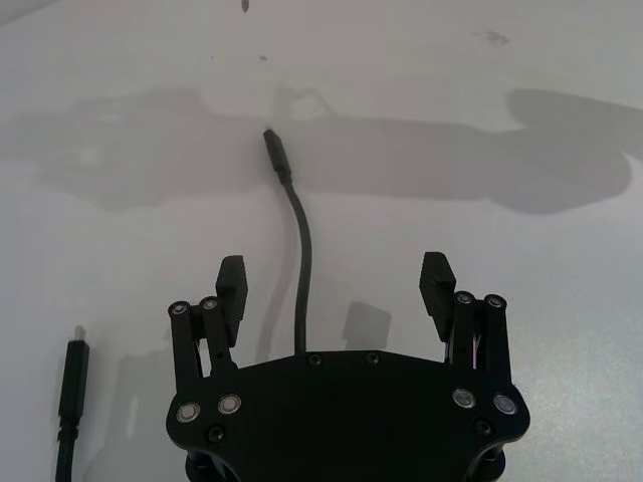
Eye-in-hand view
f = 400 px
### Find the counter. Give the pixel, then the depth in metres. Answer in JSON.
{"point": [543, 261], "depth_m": 0.24}

